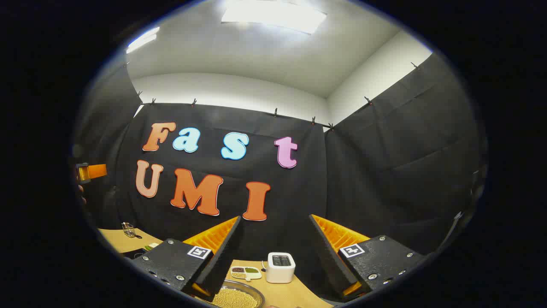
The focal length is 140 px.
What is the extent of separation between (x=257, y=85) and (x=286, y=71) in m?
0.579

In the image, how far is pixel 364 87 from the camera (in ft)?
4.568

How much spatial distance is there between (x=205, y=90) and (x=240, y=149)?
5.643 feet

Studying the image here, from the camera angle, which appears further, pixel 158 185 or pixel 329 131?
pixel 329 131

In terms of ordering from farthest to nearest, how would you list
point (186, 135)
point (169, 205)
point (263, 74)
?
point (263, 74)
point (186, 135)
point (169, 205)

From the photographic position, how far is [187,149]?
804mm

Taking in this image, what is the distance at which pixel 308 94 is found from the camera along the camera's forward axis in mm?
2299

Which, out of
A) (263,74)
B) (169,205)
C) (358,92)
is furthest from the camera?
(263,74)

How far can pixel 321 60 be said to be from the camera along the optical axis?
1.549 metres

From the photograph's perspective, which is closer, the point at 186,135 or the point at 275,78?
the point at 186,135

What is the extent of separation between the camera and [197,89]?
1.719 meters

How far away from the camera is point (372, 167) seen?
62.3cm

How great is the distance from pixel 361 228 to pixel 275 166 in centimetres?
71.9

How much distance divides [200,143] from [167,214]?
2.027ft

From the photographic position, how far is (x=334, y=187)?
86.9cm

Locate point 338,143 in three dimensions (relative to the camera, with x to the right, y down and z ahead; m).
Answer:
(0.474, -0.111, 0.929)

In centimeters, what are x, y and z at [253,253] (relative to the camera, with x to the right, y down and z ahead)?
(-14.6, 75.1, 71.0)

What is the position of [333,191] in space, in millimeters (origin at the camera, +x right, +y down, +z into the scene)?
(414, 268, 869)

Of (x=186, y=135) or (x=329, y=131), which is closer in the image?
(x=186, y=135)

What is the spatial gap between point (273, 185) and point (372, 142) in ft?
2.330

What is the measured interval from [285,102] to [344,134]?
150.9cm

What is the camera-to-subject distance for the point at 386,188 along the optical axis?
0.505m

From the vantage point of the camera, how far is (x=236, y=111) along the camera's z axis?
3.177 ft
